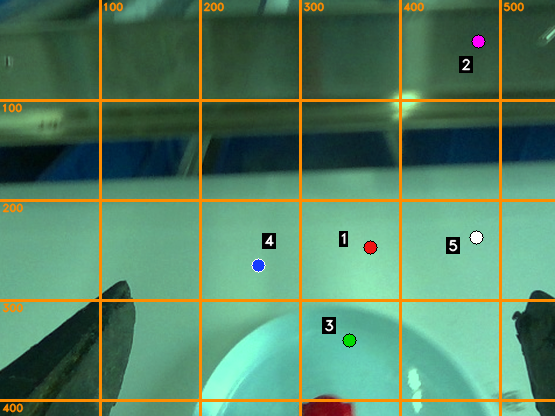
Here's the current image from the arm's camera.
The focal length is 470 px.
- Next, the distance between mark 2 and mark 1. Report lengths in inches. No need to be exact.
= 8
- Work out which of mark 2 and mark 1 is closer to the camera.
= mark 2
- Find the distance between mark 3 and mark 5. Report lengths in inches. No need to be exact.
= 7
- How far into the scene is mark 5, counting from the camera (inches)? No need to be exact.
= 17
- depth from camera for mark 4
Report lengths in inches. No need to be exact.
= 16
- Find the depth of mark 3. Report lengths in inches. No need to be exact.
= 14
